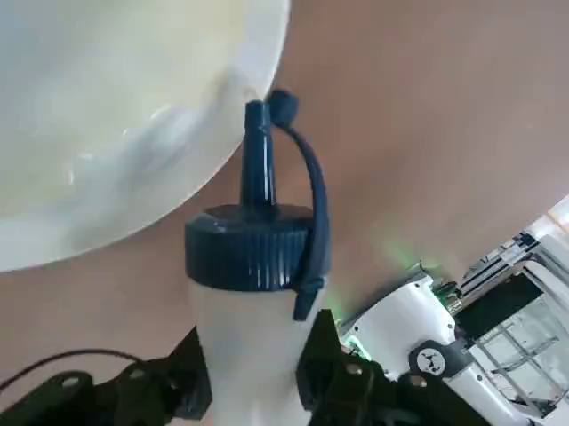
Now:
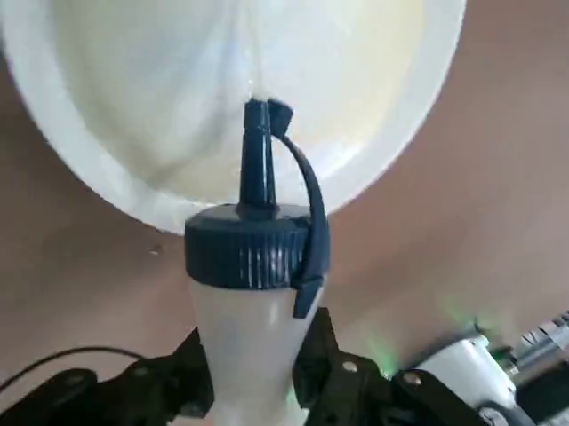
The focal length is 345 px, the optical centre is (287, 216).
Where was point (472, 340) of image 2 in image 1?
[417, 282]
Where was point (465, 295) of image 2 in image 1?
[404, 245]
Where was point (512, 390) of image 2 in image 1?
[452, 326]
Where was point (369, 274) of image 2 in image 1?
hidden
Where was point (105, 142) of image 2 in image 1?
out of view
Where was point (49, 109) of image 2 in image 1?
out of view
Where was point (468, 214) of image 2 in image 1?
[392, 169]
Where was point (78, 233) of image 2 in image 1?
out of view
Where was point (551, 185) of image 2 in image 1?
[487, 126]
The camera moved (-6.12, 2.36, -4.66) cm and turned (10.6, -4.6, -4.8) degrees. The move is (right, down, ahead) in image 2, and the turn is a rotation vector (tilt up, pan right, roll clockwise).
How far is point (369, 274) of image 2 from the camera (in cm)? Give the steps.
Same point in image 1: hidden, so can't triangulate
Depth by eye ≈ 32.2 cm
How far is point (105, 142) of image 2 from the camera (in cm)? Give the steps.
Same point in image 1: out of view, so can't triangulate
Depth by eye ≈ 14.4 cm
